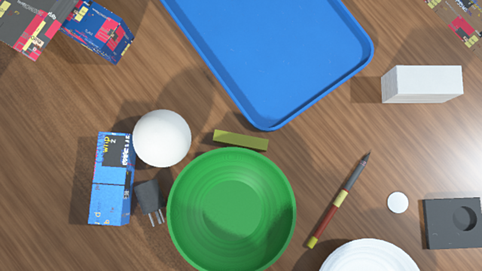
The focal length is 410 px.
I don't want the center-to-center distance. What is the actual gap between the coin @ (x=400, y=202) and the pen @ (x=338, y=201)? Around 44 mm
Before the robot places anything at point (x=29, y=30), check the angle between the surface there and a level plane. Around 24 deg
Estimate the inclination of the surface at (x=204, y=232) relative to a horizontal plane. Around 37 deg
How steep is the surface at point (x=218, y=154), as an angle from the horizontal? Around 61 deg
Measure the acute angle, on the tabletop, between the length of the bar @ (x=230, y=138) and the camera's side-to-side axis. Around 11 deg
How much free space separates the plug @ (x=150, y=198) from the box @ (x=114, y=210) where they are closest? Around 5 mm
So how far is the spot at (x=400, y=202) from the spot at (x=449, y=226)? Around 63 mm
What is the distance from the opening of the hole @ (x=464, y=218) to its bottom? Around 7 mm
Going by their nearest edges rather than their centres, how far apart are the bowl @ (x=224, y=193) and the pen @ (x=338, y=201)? Around 38 mm
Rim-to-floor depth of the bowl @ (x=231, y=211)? Around 37 mm
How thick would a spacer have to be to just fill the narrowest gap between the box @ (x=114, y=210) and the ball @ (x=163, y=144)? Around 4 mm
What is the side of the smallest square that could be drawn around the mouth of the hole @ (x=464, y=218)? Around 29 mm
